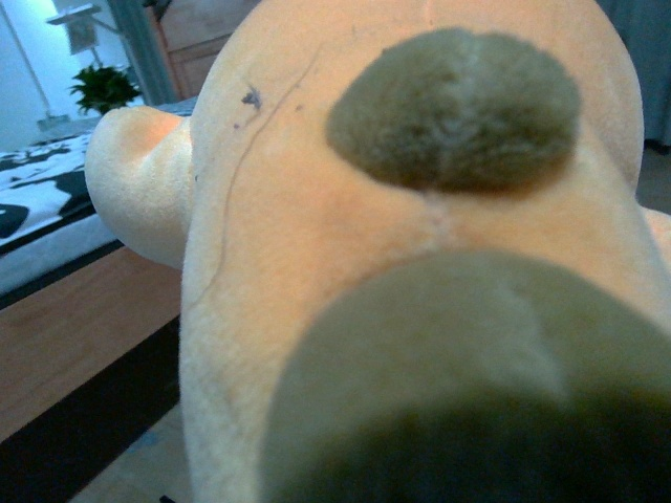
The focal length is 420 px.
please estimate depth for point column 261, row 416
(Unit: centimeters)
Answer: 7.1 cm.
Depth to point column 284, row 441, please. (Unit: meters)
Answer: 0.068 m.
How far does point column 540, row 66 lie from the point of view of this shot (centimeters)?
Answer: 8.1 cm.
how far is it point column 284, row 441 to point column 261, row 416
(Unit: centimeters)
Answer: 0.6 cm.
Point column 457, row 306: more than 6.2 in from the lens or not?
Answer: No.
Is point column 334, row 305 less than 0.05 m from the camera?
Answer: No.
